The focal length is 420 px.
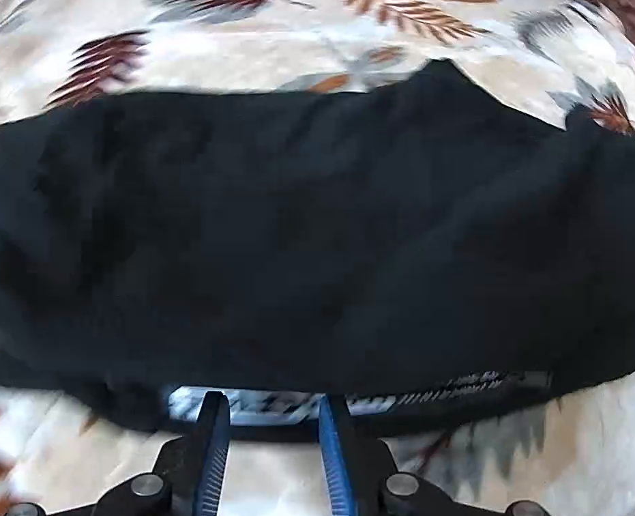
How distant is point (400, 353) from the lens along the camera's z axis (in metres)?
0.143

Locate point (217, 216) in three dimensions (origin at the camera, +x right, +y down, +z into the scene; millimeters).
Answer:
(-40, -17, 167)

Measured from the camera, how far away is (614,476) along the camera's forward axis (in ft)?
0.488

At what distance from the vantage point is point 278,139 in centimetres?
20.7

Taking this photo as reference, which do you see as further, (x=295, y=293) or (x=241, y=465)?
(x=295, y=293)

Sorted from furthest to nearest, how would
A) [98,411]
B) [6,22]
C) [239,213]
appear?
[6,22], [239,213], [98,411]

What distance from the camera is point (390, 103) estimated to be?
24.1cm

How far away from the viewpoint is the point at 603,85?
37.0 cm

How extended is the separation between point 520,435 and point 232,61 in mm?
282

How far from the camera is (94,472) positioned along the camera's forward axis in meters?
0.119

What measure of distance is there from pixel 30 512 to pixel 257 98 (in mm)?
214

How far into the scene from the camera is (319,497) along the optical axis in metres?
0.130

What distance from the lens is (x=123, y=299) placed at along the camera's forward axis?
0.133 meters

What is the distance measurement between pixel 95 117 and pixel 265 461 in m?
0.166

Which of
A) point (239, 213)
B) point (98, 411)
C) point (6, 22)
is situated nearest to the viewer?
point (98, 411)

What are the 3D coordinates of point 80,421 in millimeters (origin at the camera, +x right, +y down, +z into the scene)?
(-86, 58, 126)

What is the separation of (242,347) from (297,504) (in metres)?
0.059

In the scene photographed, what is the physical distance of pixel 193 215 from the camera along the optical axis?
0.164m

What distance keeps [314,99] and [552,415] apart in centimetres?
20.4

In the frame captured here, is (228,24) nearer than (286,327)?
No

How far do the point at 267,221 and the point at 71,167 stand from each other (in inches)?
3.46

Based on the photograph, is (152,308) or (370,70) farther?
(370,70)

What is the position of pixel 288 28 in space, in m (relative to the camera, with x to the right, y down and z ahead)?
(-0.020, -0.190, 0.309)
